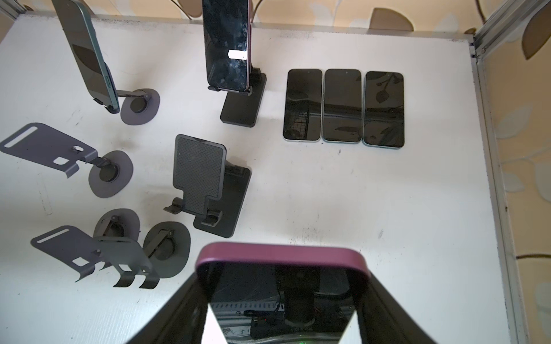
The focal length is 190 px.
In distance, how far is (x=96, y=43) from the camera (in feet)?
0.930

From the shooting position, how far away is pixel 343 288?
8.0cm

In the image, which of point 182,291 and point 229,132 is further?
point 229,132

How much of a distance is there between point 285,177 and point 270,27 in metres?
0.346

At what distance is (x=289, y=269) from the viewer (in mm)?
74

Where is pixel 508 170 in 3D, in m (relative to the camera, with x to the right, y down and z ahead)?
(0.411, 0.006, 0.351)

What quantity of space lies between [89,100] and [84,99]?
0.015 m

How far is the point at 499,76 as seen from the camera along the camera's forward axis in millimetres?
386

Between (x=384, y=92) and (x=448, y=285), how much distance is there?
1.016ft

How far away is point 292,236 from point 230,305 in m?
0.229

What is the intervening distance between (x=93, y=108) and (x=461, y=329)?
2.453ft

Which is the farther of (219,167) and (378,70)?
(378,70)

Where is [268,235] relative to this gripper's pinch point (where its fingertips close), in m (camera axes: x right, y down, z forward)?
(-0.022, 0.056, 0.224)

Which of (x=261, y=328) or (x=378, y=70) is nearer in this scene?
(x=261, y=328)

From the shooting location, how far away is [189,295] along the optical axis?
7.2 centimetres

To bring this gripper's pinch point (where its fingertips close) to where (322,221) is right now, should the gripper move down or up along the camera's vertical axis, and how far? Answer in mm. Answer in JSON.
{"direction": "down", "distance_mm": 34}

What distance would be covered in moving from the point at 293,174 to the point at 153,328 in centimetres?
29.2

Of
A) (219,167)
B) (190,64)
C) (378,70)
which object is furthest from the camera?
(190,64)

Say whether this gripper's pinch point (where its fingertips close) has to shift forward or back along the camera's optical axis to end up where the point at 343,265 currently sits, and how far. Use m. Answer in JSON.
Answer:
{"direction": "back", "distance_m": 0.023}

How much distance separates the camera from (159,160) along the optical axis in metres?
0.370

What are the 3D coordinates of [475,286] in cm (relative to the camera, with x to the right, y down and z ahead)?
(27.7, 16.3, 27.9)

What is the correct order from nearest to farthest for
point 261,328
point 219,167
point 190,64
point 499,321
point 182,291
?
point 182,291, point 261,328, point 219,167, point 499,321, point 190,64

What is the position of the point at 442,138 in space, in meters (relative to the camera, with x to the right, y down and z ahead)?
(0.283, -0.046, 0.342)

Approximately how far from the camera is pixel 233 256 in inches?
2.88

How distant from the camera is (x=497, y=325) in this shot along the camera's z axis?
0.867 feet

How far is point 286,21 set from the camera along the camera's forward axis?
1.502 feet

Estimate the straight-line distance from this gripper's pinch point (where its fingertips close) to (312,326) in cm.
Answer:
3.6
